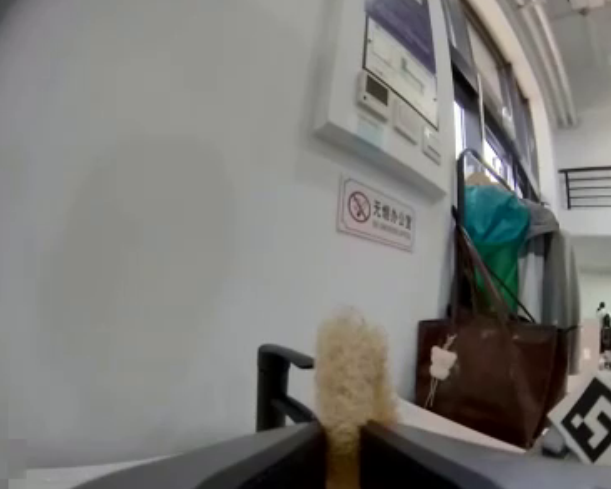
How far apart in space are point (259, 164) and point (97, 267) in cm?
26.9

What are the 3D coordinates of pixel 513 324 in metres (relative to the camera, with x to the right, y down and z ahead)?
(0.462, 0.157, 0.432)

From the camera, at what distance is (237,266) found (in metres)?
0.371

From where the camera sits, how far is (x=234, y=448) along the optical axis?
0.070m

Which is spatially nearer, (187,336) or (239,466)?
(239,466)

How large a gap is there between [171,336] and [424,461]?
33.8cm

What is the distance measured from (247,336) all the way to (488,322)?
53.6 centimetres

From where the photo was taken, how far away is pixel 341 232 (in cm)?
48.7

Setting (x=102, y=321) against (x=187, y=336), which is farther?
(x=187, y=336)

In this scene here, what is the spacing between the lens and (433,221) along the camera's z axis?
64.7cm

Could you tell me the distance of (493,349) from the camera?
0.440 meters

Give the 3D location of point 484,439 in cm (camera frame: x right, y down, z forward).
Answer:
(32.0, 33.3, 29.1)

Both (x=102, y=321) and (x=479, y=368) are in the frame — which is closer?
(x=102, y=321)

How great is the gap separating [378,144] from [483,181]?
0.499 meters

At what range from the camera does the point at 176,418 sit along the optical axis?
28.5cm

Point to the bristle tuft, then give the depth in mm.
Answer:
(351, 364), 97 mm

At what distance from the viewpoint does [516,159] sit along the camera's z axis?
2116 mm

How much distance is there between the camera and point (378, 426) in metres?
0.082
